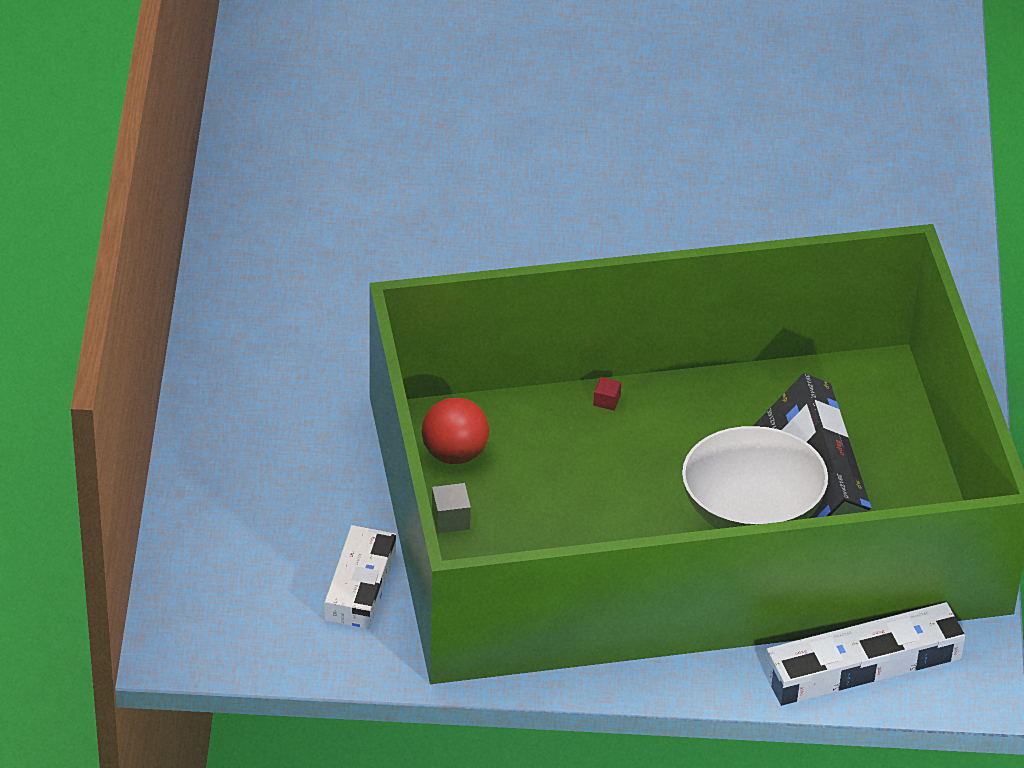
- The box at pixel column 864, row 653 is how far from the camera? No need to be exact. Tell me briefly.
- Somewhere near 3.8 m.
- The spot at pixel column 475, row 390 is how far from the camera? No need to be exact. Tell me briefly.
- Somewhere near 4.1 m.
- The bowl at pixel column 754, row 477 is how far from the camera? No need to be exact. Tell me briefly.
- Somewhere near 3.9 m.
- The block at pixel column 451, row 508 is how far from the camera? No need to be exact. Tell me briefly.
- Somewhere near 3.9 m.
